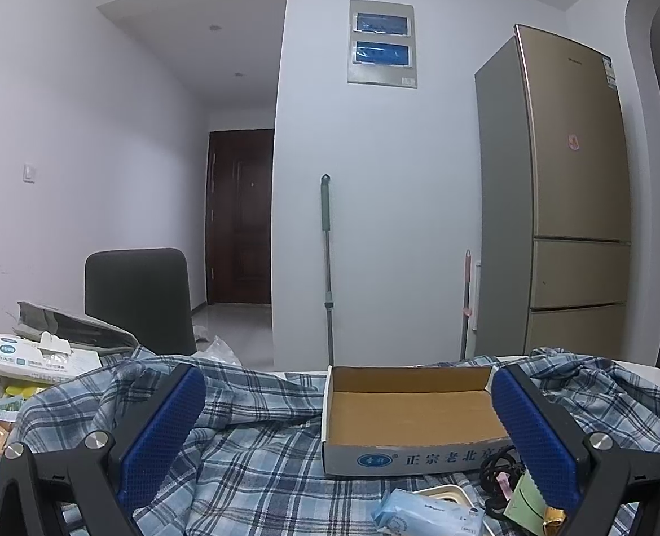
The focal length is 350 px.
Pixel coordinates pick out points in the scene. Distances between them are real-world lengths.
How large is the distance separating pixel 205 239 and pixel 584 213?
400.4 cm

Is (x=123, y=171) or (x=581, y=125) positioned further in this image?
(x=123, y=171)

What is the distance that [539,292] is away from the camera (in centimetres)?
103.4

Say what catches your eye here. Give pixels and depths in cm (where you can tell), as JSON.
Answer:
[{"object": "blue plaid cloth", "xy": [247, 478], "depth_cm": 28.0}, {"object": "gold fridge", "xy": [564, 200], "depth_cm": 99.2}, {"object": "dark chair", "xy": [141, 302], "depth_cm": 96.6}, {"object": "tissue box", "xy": [39, 365]}, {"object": "blue tissue pack", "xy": [429, 517], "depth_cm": 18.4}]

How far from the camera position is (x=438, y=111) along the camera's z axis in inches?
56.86

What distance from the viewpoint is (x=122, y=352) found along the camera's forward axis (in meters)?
0.460

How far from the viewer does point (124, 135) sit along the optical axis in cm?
211.8

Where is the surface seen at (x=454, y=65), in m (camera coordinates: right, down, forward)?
(0.598, -0.998, 1.414)

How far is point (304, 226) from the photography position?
1.492 meters

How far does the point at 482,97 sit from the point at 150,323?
1.642m

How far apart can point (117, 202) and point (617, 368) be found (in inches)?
106.96

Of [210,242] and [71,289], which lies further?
[210,242]

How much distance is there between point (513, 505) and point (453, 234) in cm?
140.6

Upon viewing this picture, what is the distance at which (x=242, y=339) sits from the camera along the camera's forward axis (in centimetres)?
297.9

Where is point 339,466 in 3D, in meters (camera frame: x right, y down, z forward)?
(0.007, 0.182, 0.281)

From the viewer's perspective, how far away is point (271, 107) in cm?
394.9

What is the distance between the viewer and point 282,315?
4.998 feet

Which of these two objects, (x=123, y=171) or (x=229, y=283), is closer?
(x=123, y=171)
